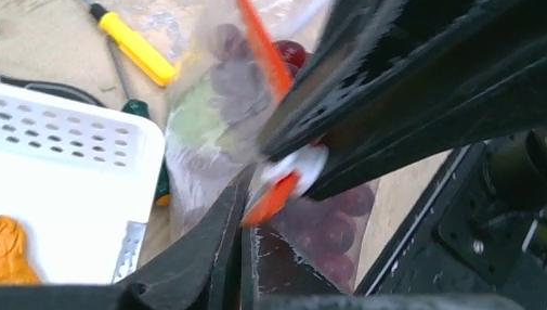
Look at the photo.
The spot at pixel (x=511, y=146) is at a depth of 418 mm.
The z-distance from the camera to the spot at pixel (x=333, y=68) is 107 mm.
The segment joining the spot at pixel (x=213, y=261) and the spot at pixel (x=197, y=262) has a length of 3 mm.
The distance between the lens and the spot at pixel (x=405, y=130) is 92 mm.
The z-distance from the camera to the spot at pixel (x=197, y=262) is 88 mm.
